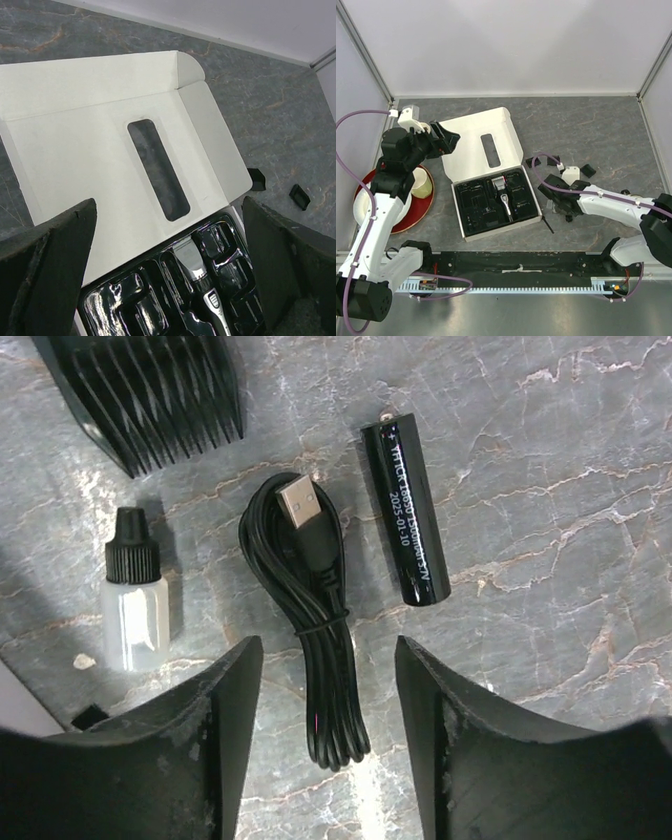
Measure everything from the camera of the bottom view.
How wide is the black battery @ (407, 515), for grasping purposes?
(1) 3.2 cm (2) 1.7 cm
(2)
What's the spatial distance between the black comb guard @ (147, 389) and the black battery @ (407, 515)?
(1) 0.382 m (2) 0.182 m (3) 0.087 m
(3)
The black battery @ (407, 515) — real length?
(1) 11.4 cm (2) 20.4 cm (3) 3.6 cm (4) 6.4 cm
(4)
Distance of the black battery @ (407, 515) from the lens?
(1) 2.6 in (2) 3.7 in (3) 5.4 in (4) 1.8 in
(3)
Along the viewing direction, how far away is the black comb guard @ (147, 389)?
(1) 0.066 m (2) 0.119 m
(2)
